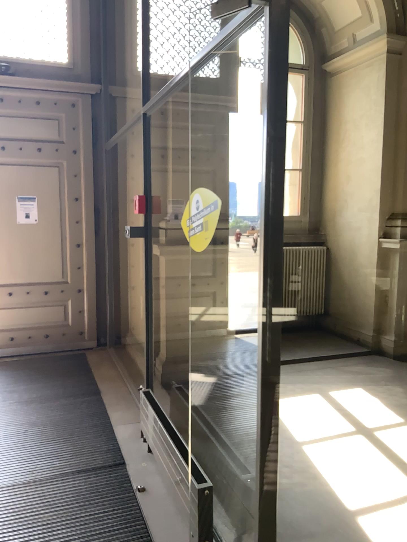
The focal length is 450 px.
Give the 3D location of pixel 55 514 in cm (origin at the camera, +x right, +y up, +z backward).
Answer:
(-78, -132, -241)

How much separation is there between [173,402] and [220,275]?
1256 mm

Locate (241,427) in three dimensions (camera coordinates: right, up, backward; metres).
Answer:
(0.29, -1.21, -3.37)

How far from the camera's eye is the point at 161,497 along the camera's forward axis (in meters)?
2.52

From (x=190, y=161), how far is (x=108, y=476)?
2.74 meters

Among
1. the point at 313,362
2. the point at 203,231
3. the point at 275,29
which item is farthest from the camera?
the point at 313,362

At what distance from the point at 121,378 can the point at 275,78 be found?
11.5ft

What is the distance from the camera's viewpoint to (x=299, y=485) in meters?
2.67

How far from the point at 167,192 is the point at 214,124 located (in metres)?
0.77

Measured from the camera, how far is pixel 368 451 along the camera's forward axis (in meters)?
3.07

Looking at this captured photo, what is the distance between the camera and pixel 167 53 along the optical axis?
414 centimetres

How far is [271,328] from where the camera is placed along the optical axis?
159 centimetres

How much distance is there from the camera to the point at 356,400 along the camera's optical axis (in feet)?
12.9

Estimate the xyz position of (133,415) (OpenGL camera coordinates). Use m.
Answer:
(-0.54, -1.16, -3.52)

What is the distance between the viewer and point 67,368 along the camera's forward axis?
4570mm

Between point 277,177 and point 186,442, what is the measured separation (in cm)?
146

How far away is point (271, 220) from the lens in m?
1.59

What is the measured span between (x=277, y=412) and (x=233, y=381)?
75cm

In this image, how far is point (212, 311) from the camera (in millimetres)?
4352

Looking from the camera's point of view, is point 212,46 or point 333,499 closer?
point 212,46

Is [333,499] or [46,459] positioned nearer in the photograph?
[333,499]

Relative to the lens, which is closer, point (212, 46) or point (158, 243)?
point (212, 46)

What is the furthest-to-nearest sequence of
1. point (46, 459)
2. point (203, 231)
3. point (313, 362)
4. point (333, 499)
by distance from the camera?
point (313, 362) > point (46, 459) > point (333, 499) > point (203, 231)
